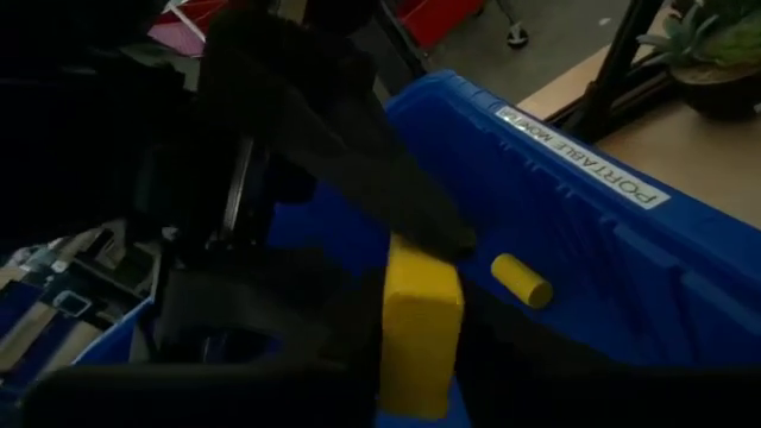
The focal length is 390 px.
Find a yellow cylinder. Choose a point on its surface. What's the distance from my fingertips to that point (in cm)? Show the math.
Where the fingertips would meet: pixel (418, 284), depth: about 11.0 cm
Yellow cylinder: pixel (514, 274), depth: about 37.2 cm
Forward = object depth - fingertip depth = 37.2 - 11.0 = 26.2 cm
Right of the fingertips: about 11.7 cm
Down from the fingertips: about 3.6 cm
Total distance = sqrt(forward^2 + right^2 + down^2) = sqrt(26.2^2 + 11.7^2 + 3.6^2) = 28.9 cm
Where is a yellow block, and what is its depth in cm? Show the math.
Location: (423, 304)
Edges: (384, 324), (458, 333)
Size in the image = sqrt((458 - 384)^2 + (333 - 324)^2) = 75 px
Real size: about 1.5 cm
Depth = focal length * real size / size in the image = 390 * 1.5 / 75 = 7.8 cm
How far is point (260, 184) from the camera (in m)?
0.138
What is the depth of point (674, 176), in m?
0.377
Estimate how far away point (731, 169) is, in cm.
34.4
